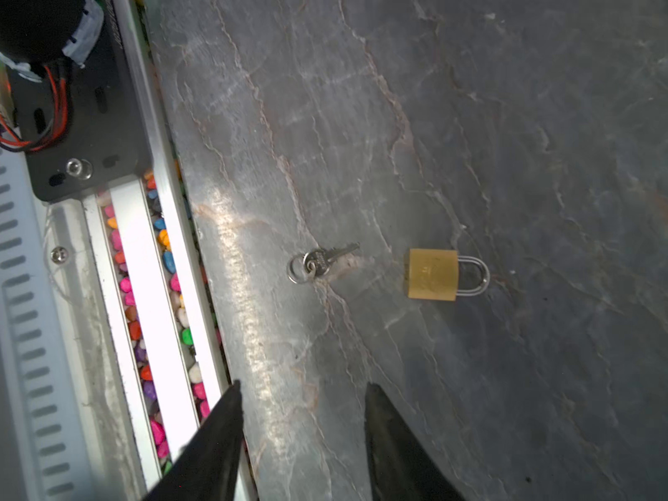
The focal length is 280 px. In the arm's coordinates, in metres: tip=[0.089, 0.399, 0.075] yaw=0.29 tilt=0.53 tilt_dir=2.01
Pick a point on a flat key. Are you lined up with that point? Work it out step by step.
Flat key: pixel (324, 260)
Spot straight below the gripper: (309, 343)
Error right in the picture ≈ 0.009 m
Error up in the picture ≈ 0.044 m
Picture right, in the arm's axes = (cos(yaw), sin(yaw)) = (cos(0.29), sin(0.29)) = (0.958, 0.286)
Picture up, in the arm's axes = (-sin(yaw), cos(yaw)) = (-0.286, 0.958)
Move = error right × picture right + error up × picture up = 0.009 × (0.958, 0.286) + 0.044 × (-0.286, 0.958) = (-0.004, 0.045) m
Goal = tip + move = (0.089, 0.399) + (-0.004, 0.045) = (0.085, 0.444) m
Distance to move = √((-0.004)² + 0.045²) = 0.045 m
Lined up (within 0.02 m)? 0.045 ≥ 0.02, so no
